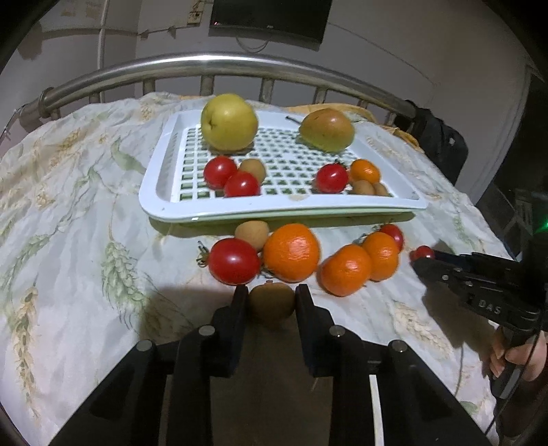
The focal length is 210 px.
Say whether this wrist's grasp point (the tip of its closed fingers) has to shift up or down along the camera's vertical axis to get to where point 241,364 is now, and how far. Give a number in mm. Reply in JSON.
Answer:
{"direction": "down", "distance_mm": 35}

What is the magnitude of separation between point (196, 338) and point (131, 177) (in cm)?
19.4

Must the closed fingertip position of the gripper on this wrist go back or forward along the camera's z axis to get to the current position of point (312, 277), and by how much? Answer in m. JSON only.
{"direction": "forward", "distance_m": 0.019}

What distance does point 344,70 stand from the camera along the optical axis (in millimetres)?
1177

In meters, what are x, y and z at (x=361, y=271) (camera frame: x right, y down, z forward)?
(0.060, 0.023, 0.130)

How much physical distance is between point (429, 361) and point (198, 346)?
0.564ft

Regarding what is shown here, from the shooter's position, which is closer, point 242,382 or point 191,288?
point 242,382

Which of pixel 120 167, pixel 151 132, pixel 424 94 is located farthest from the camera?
pixel 424 94

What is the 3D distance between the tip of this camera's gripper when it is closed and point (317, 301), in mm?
34

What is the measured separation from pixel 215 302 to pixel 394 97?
717 millimetres

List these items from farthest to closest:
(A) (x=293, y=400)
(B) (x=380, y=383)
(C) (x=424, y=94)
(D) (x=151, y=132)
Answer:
(C) (x=424, y=94) → (D) (x=151, y=132) → (A) (x=293, y=400) → (B) (x=380, y=383)

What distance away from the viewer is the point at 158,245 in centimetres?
14.2

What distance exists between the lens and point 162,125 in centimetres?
25.6

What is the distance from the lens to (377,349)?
70mm

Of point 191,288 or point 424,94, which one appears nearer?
point 191,288

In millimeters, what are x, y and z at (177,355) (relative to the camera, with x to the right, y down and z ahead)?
(-33, 43, 61)

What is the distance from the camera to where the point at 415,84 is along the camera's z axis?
4.155 feet

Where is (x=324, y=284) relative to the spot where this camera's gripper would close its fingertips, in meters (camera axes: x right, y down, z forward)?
(0.037, -0.002, 0.008)

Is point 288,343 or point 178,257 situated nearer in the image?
point 288,343

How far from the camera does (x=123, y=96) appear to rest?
0.84 metres

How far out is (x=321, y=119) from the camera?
0.26 m

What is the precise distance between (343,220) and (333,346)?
151 mm

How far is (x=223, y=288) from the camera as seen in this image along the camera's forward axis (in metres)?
0.13

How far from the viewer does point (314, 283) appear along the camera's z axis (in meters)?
0.15

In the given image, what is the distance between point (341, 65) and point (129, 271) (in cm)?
178.7

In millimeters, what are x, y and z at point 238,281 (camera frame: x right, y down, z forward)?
(-20, 27, 126)

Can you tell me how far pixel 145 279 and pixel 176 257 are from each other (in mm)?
28
